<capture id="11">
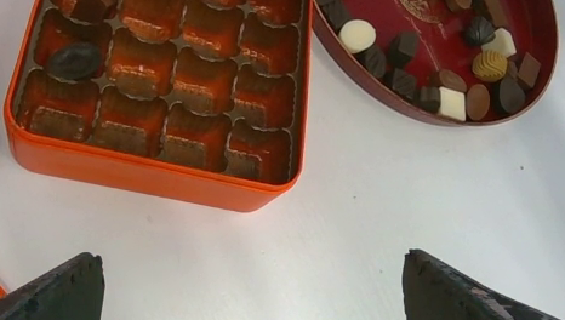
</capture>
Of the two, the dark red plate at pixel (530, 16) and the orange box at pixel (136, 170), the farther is the dark red plate.
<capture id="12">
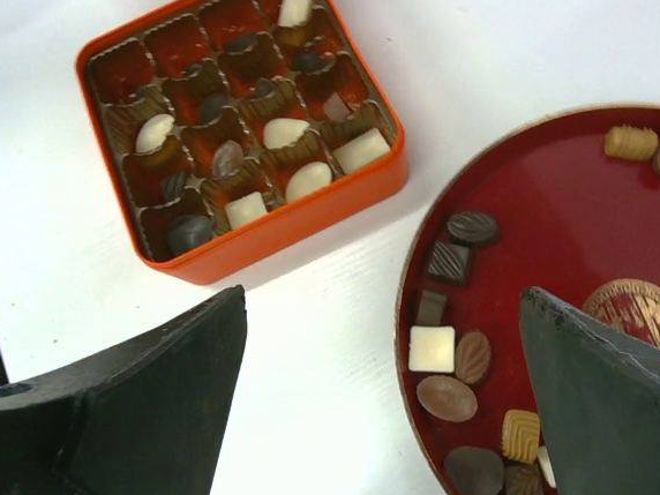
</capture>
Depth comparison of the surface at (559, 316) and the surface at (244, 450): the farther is the surface at (244, 450).
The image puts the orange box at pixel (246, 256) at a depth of 34.3 centimetres.
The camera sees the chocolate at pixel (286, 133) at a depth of 35.7 centimetres.
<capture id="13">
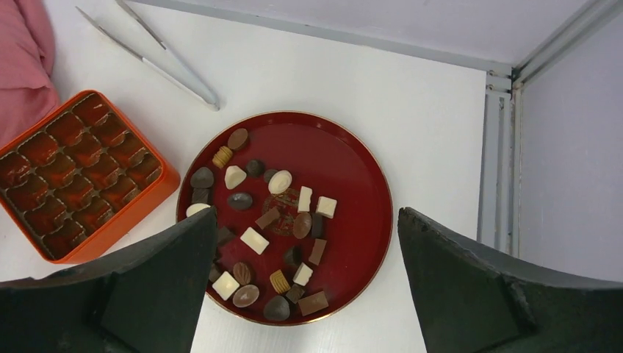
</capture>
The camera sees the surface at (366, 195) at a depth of 47.5 centimetres.
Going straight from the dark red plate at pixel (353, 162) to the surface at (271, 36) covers 26.7 centimetres.
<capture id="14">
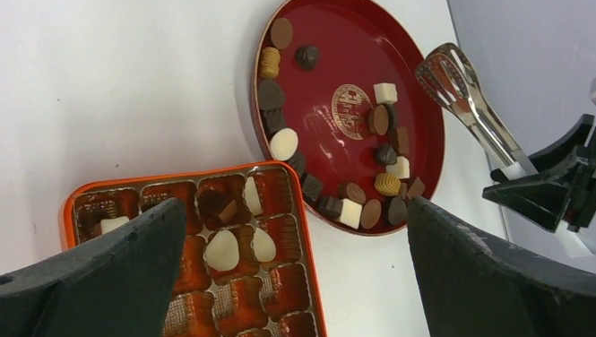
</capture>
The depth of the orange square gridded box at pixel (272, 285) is 34.3 centimetres.
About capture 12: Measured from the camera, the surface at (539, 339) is 12.6 centimetres away.
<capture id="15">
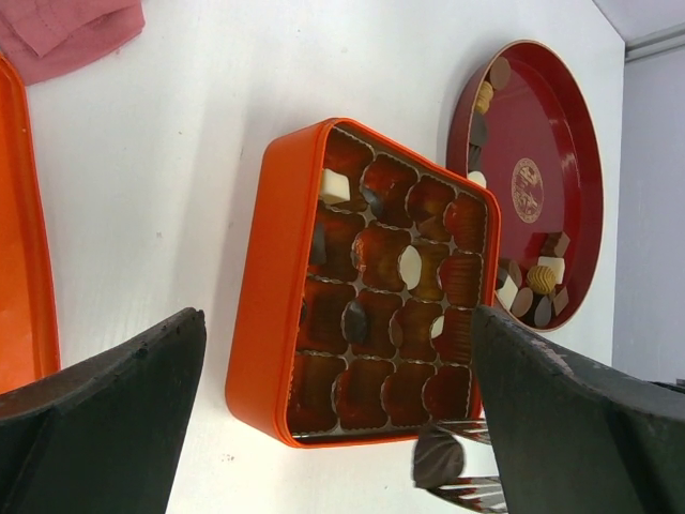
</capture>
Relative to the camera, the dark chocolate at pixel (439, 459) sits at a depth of 20.9 centimetres.
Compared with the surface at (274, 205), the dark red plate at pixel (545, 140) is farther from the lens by 26.4 centimetres.
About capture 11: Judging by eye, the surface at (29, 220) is 32.1 centimetres from the camera.
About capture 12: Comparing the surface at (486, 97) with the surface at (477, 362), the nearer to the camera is the surface at (477, 362).
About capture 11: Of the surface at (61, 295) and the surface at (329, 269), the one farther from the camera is the surface at (329, 269).
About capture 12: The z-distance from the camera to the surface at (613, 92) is 34.0 centimetres.
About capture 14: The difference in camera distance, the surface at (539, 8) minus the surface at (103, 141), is 30.6 centimetres.
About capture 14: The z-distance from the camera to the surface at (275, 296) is 34.2 centimetres.
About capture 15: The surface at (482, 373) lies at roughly 13.5 centimetres from the camera.
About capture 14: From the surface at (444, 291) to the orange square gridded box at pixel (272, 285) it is 25.0 centimetres.
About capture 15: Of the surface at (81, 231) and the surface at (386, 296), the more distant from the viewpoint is the surface at (386, 296).
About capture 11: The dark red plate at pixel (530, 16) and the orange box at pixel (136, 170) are 47.3 centimetres apart.
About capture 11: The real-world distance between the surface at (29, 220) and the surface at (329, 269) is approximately 21.3 centimetres.
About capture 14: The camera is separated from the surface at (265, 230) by 34.8 centimetres.
